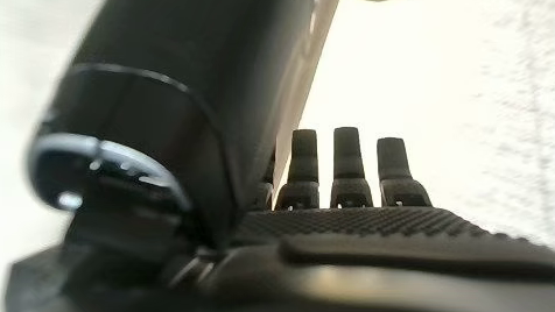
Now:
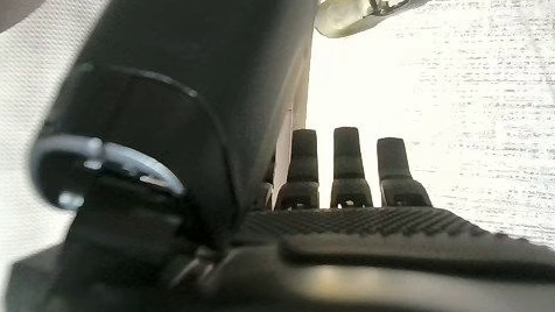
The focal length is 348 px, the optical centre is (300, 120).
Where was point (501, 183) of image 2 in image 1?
[487, 180]
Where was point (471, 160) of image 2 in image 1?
[464, 151]
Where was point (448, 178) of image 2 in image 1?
[437, 164]
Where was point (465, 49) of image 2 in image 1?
[489, 41]
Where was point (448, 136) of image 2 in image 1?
[448, 124]
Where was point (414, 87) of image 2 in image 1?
[428, 68]
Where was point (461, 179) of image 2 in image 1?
[449, 168]
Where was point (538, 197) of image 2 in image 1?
[518, 201]
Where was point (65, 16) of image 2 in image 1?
out of view
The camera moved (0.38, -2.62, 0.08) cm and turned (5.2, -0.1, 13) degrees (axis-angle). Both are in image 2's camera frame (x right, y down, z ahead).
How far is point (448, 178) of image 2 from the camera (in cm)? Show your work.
Match in image 1: (437, 164)
Lens distortion: small
Without the rotation = (437, 164) rotated by (-5.2, 0.1, -13) degrees = (449, 164)
Parallax in y = 164 − 178 = -14 px
Pixels from centre = 164 − 120 = 44 px
Depth = (focal length × move down − pixels from centre × move ahead) / parallax = (348 × (-2.62) − 44 × 0.08) / (-14) = (-911.76 − 3.52) / (-14) = -915.28 / (-14) = 65.4 cm
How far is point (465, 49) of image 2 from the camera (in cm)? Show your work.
Match in image 1: (489, 41)
Lens distortion: small
Without the rotation = (489, 41) rotated by (-5.2, 0.1, -13) degrees = (467, 34)
Parallax in y = 34 − 49 = -15 px
Pixels from centre = 34 − 120 = -86 px
Depth = (focal length × move down − pixels from centre × move ahead) / parallax = (348 × (-2.62) − (-86) × 0.08) / (-15) = (-911.76 − (-6.88)) / (-15) = -904.88 / (-15) = 60.3 cm
